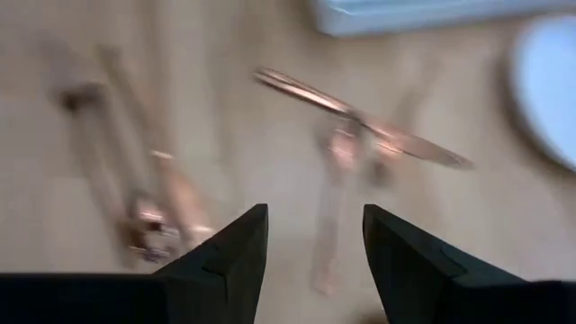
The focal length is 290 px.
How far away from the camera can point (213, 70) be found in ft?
0.888

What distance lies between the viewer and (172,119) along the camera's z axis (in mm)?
252

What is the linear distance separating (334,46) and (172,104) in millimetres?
172

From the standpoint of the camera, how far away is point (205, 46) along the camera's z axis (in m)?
0.275

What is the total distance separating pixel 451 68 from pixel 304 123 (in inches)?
7.37

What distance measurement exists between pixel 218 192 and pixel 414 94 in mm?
223

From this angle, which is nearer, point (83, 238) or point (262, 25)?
point (83, 238)

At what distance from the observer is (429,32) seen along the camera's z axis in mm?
332

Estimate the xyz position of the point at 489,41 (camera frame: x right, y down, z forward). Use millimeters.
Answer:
(237, -146, 345)

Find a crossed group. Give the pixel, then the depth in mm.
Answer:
(361, 121), 287 mm

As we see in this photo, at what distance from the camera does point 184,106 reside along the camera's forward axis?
0.844 ft

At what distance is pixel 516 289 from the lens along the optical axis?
0.043 m

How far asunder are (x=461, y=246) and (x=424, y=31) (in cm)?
23.6

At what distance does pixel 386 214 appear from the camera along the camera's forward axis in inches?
3.79

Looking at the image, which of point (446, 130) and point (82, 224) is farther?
point (446, 130)

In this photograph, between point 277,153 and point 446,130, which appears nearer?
point 277,153

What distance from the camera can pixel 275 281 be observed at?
237 millimetres

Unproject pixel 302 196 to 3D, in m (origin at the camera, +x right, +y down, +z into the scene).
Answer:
(0.011, 0.029, 0.258)
